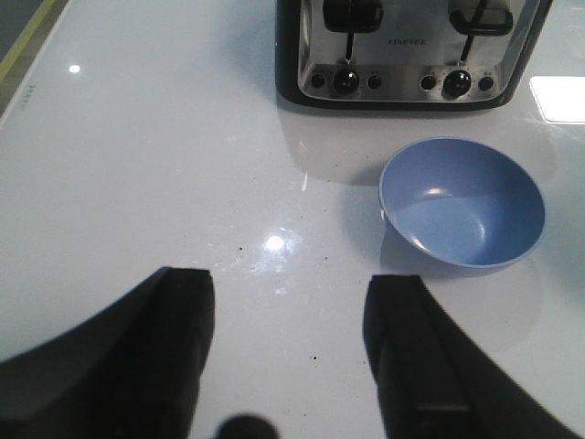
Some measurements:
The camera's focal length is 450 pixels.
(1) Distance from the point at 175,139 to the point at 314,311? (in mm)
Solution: My estimate is 248 millimeters.
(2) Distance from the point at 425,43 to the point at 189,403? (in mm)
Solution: My estimate is 431 millimeters.
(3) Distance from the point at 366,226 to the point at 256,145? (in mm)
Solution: My estimate is 151 millimeters.
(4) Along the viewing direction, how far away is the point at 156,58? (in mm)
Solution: 580 millimeters.
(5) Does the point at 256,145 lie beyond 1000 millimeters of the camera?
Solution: No.
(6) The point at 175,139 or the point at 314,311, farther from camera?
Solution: The point at 175,139 lies farther out.
